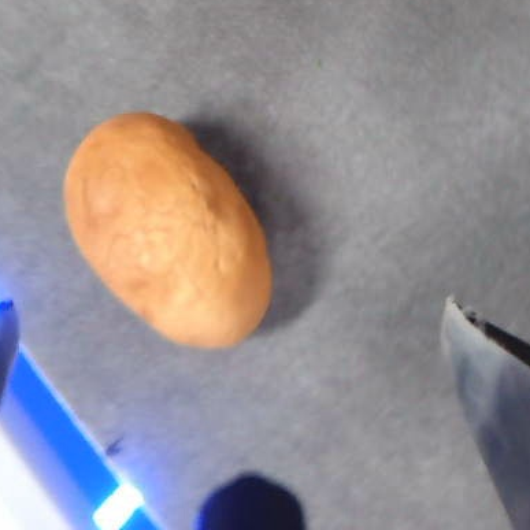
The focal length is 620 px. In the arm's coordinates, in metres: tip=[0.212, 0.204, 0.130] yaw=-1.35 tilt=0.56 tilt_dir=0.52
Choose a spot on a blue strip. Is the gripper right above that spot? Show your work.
Blue strip: pixel (26, 414)
Going straight down, the gripper lands at: (301, 326)
Gap right in the picture: about -0.023 m
Gap up in the picture: about -0.006 m
Picture right, in the arm's axes = (cos(yaw), sin(yaw)) = (cos(-1.35), sin(-1.35)) = (0.219, -0.976)
Picture up, in the arm's axes = (-sin(yaw), cos(yaw)) = (0.976, 0.219)
Move = gap right * picture right + gap up * picture up = -0.023 * (0.219, -0.976) + (-0.006) * (0.976, 0.219) = (-0.011, 0.021) m
New position = tip + move = (0.212, 0.204) + (-0.011, 0.021) = (0.201, 0.225) m
Length of the move = sqrt((-0.011)^2 + 0.021^2) = 0.024 m
Lined up (within 0.02 m)? 0.024 >= 0.02, so no
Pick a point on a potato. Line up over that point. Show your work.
Potato: pixel (163, 225)
Going straight down, the gripper lands at: (301, 326)
Gap right in the picture: about -0.042 m
Gap up in the picture: about 0.034 m
Picture right, in the arm's axes = (cos(yaw), sin(yaw)) = (cos(-1.35), sin(-1.35)) = (0.219, -0.976)
Picture up, in the arm's axes = (-sin(yaw), cos(yaw)) = (0.976, 0.219)
Move = gap right * picture right + gap up * picture up = -0.042 * (0.219, -0.976) + 0.034 * (0.976, 0.219) = (0.024, 0.048) m
New position = tip + move = (0.212, 0.204) + (0.024, 0.048) = (0.236, 0.252) m
Length of the move = sqrt(0.024^2 + 0.048^2) = 0.054 m
Lined up to begin with (within 0.02 m)? 0.054 >= 0.02, so no
